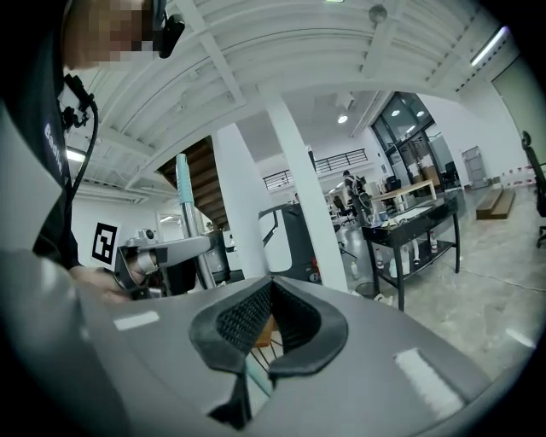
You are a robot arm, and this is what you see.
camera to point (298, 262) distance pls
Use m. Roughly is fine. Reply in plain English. Roughly 1.5 metres from the viewpoint.
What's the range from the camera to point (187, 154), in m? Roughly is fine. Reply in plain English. Maybe 1.9 metres.
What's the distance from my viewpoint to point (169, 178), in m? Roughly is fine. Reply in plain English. The depth is 2.1 metres.
